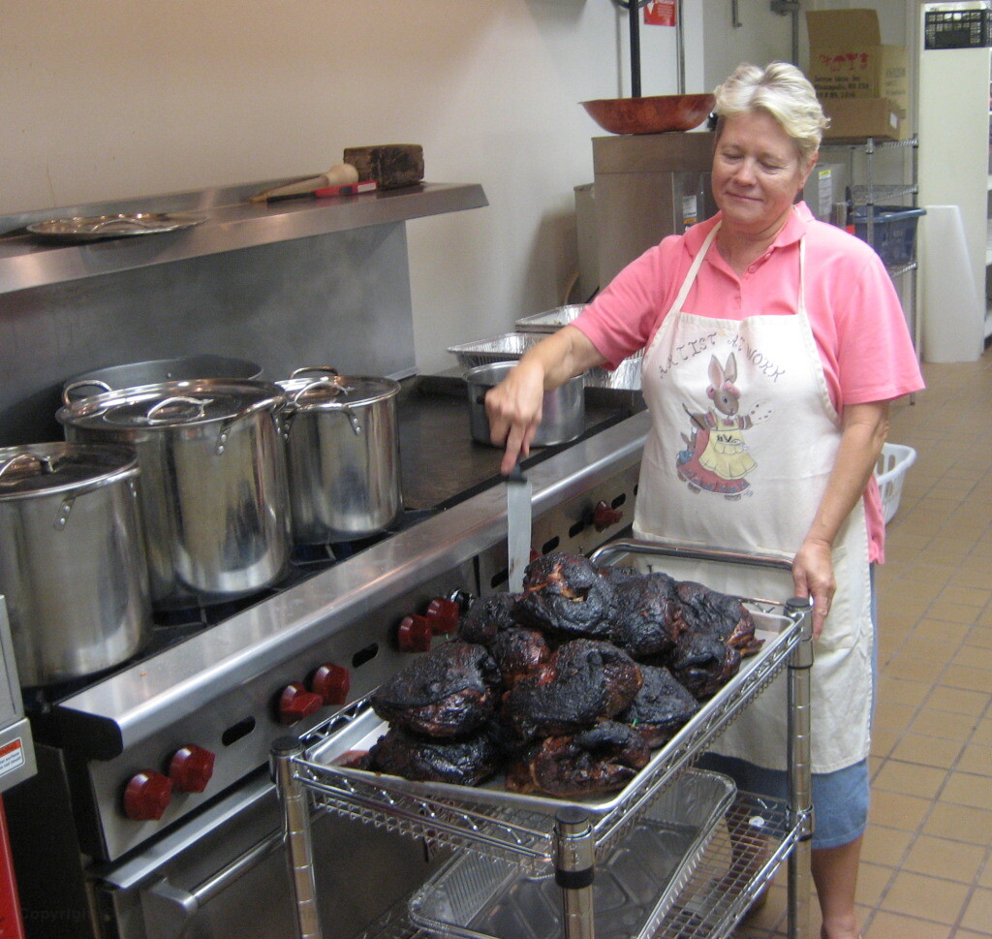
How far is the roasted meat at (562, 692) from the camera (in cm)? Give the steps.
Edge pixels: (518, 738), (626, 651)
Actual size ≈ 15.6 cm
Size in pixels = √((626 − 518)² + (738 − 651)²) = 139 px
Focal length ≈ 1150 px
Depth = focal length × actual size ÷ size in pixels = 1150 × 15.6 ÷ 139 = 129.1 cm
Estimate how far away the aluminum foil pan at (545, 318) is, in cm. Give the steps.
Edge pixels: (514, 328), (585, 306)
Actual size ≈ 19.3 cm
Size in pixels = √((585 − 514)² + (328 − 306)²) = 74 px
Depth = focal length × actual size ÷ size in pixels = 1150 × 19.3 ÷ 74 = 299.9 cm
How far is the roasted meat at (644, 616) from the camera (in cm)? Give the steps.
Edge pixels: (649, 573), (649, 659)
Actual size ≈ 11.1 cm
Size in pixels = 659 − 573 = 86 px
Depth = focal length × actual size ÷ size in pixels = 1150 × 11.1 ÷ 86 = 148.4 cm
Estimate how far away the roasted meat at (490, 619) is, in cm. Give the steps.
Edge pixels: (459, 625), (515, 625)
Actual size ≈ 7.2 cm
Size in pixels = 515 − 459 = 56 px
Depth = focal length × actual size ÷ size in pixels = 1150 × 7.2 ÷ 56 = 147.9 cm
